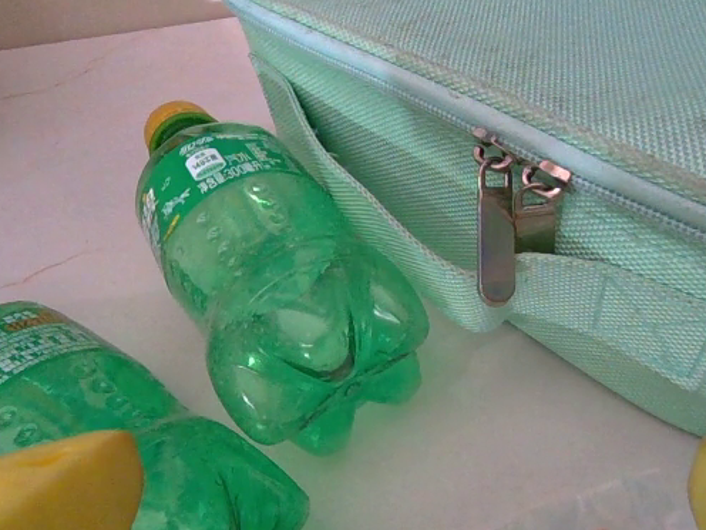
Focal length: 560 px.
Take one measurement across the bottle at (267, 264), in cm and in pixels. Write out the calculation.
Actual span ~ 5.3 cm
Edge pixels: (193, 319), (339, 212)
Apparent span = sqrt((339 - 193)**2 + (319 - 212)**2) = 181 px
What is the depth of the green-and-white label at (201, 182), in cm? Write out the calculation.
Actual span ~ 5.2 cm
Edge pixels: (140, 220), (275, 138)
Apparent span = sqrt((275 - 140)**2 + (220 - 138)**2) = 158 px
Distance = focal length * actual span / apparent span = 560 * 5.2 / 158 = 18.4 cm
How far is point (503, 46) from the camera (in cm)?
15.1
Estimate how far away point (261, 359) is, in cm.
14.2
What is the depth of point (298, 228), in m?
0.16
